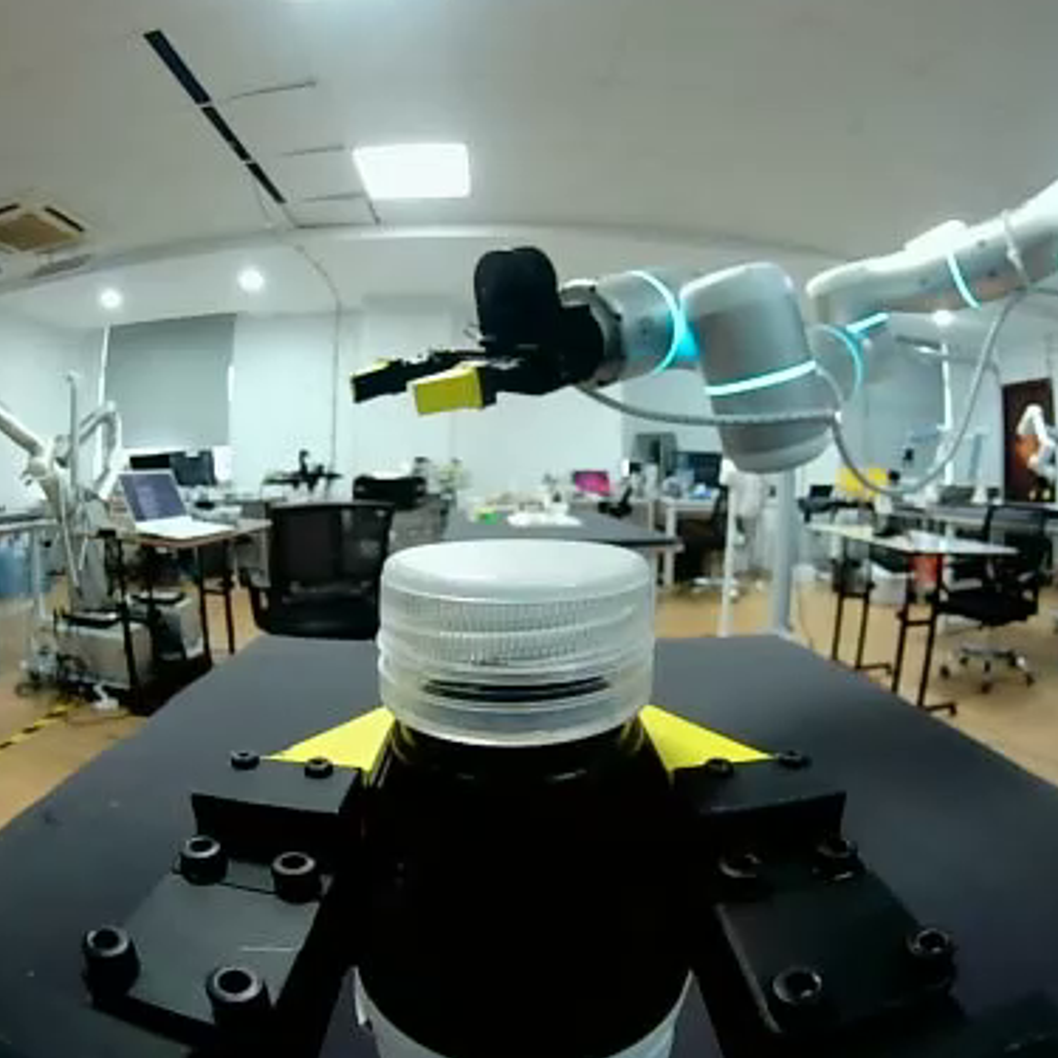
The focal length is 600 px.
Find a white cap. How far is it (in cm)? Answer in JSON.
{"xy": [514, 641], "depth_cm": 8.1}
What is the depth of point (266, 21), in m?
1.24
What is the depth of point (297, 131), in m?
1.85
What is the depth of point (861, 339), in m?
0.60
